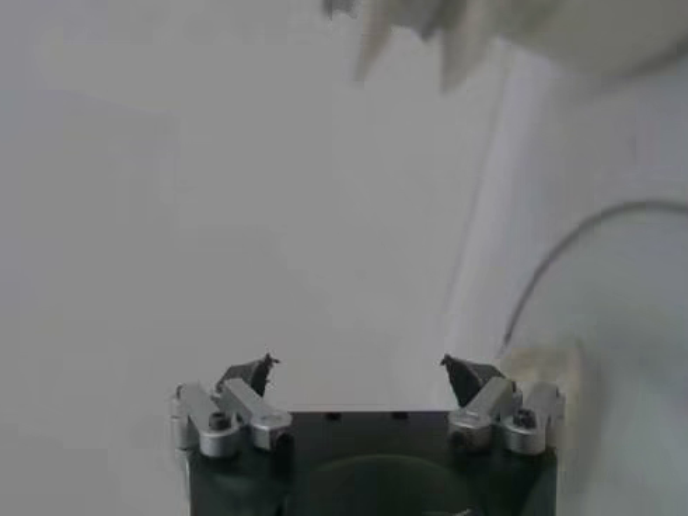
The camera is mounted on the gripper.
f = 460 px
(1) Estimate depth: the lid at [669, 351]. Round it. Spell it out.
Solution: twenty-four centimetres
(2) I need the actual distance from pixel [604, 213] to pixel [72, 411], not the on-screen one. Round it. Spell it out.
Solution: sixty-six centimetres
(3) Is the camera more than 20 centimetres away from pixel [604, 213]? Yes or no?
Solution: yes
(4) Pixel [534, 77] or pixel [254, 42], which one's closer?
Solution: pixel [534, 77]
